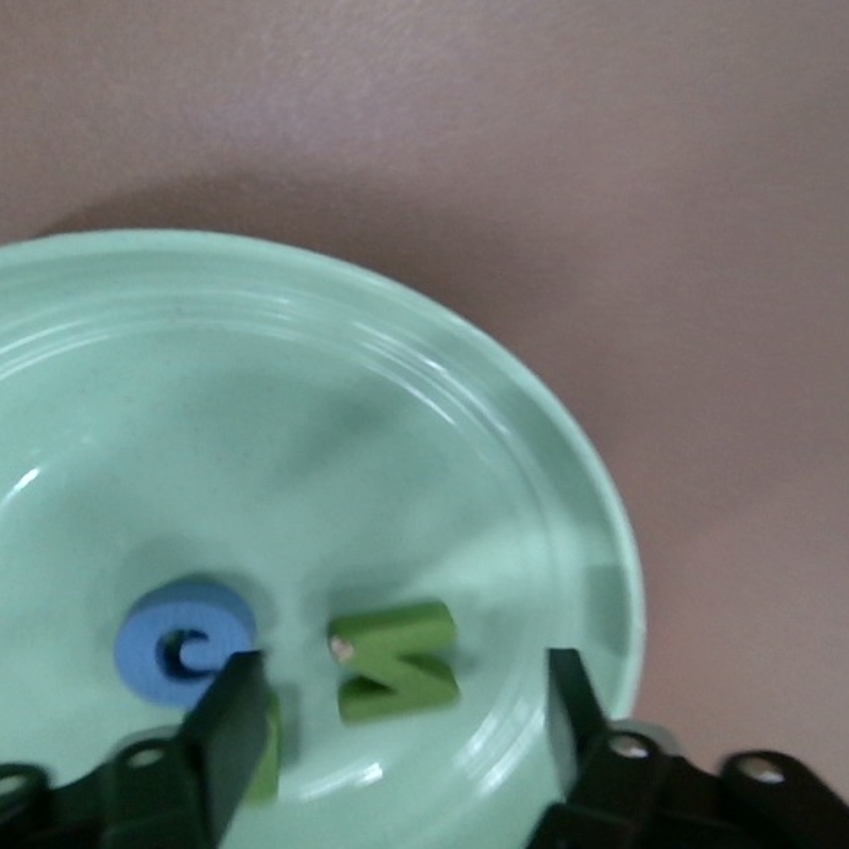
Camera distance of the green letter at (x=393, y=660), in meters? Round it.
It's roughly 0.17 m from the lens.
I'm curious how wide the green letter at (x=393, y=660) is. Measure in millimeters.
I'd estimate 26 mm.
